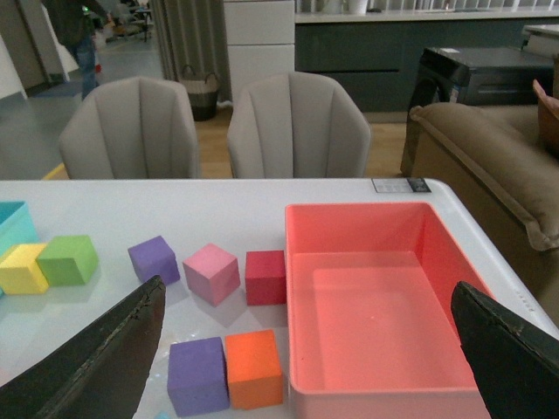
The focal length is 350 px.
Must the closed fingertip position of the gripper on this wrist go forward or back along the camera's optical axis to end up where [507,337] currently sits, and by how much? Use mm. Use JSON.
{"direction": "back", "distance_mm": 22}

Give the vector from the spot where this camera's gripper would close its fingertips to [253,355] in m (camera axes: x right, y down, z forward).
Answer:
(-0.038, 0.139, 0.293)

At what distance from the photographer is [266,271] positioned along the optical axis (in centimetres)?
51.3

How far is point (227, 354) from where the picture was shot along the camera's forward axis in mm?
395

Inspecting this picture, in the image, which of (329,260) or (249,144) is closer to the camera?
(329,260)

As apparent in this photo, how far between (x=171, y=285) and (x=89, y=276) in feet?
0.482

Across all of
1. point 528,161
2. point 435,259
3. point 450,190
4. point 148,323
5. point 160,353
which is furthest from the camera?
point 528,161

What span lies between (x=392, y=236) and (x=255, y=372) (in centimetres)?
35.6

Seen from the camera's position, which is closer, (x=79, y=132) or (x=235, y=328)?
(x=235, y=328)

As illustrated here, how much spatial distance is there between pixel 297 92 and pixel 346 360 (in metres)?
0.863

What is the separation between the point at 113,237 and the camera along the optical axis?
692mm

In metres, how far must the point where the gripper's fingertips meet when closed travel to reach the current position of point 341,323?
0.435

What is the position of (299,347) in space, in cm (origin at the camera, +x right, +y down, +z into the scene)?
(2.6, 18.2, 47.1)

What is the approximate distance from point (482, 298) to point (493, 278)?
1.946 feet

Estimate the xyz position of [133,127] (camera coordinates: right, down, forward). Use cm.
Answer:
(-51.2, -30.0, 120.8)

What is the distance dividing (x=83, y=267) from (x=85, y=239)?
48mm

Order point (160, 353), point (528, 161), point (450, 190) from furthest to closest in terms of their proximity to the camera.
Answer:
point (528, 161)
point (450, 190)
point (160, 353)

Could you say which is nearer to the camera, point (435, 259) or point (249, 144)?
point (435, 259)

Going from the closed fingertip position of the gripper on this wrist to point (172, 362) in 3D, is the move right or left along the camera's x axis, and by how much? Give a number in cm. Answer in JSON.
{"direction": "left", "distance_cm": 12.9}

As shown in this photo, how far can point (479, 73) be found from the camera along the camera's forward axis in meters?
1.622

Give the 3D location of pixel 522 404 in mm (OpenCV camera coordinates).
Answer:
(53, 42, 75)

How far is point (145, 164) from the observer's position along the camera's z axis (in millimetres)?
1265

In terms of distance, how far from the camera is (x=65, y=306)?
0.545 metres

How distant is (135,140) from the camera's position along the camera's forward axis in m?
1.226

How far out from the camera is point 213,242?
0.677m

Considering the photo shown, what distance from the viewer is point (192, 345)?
0.406 m

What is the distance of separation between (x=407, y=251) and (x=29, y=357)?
0.612 meters
